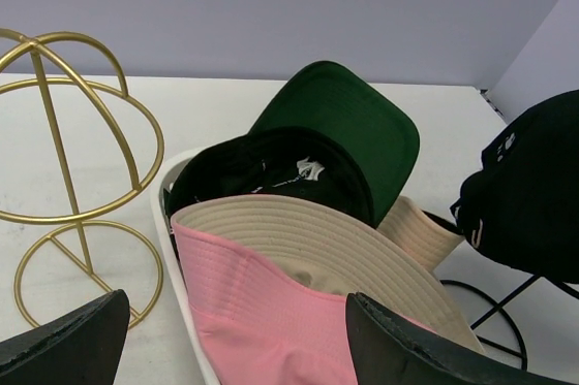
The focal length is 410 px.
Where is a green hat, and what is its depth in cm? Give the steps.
Location: (327, 100)
Opposite edges: (282, 88), (405, 181)
Apparent size = √((405 - 282)² + (181 - 88)²) = 154 px
Actual size ≈ 15.3 cm
Distance from the camera = focal length × actual size / apparent size = 410 × 15.3 / 154 = 40.7 cm
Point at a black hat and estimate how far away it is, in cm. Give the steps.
Location: (297, 162)
Opposite edges: (183, 170), (363, 176)
Apparent size = √((363 - 183)² + (176 - 170)²) = 180 px
Actual size ≈ 18.9 cm
Distance from the camera = focal length × actual size / apparent size = 410 × 18.9 / 180 = 43.0 cm
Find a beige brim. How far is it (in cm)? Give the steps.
Location: (312, 239)
Opposite edges: (330, 278), (354, 219)
Apparent size = √((354 - 330)² + (278 - 219)²) = 64 px
Actual size ≈ 5.9 cm
Distance from the camera = focal length × actual size / apparent size = 410 × 5.9 / 64 = 37.8 cm
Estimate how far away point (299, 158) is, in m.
0.46
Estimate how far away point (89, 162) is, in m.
0.51
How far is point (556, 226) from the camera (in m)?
0.27
